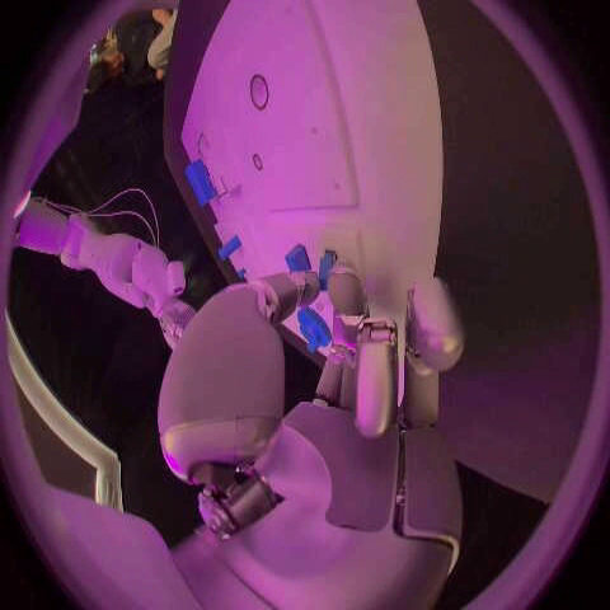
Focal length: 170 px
Can you tell how far the board near (x=318, y=115) is from the camera?
Approximately 77 mm
Judge whether the surface at (x=425, y=210) lies more than 37 mm away from the camera.
Yep
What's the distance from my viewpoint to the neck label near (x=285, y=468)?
Not in the image
Could you estimate how far the surface at (x=384, y=173) is from the camera?
Approximately 80 mm
